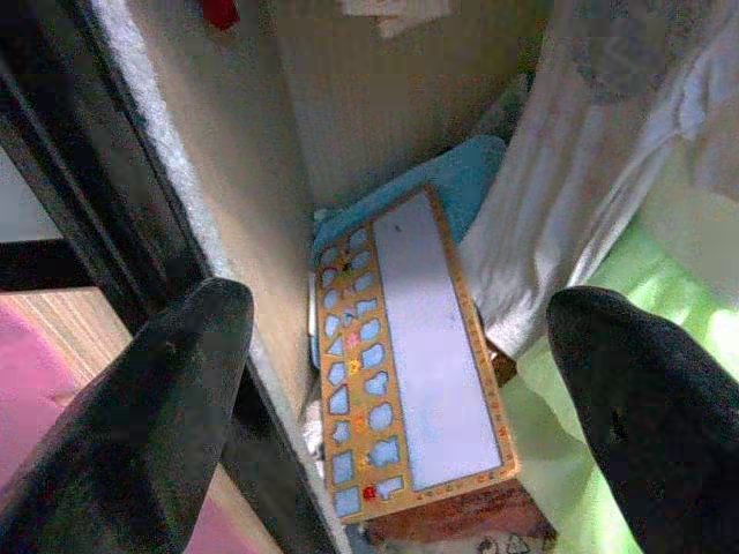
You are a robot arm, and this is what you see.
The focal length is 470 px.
<question>Is the flat orange-edged board seen at x=416, y=359 nearer to the camera than the spot at x=310, y=104, or the other way round?</question>
<answer>The flat orange-edged board seen at x=416, y=359</answer>
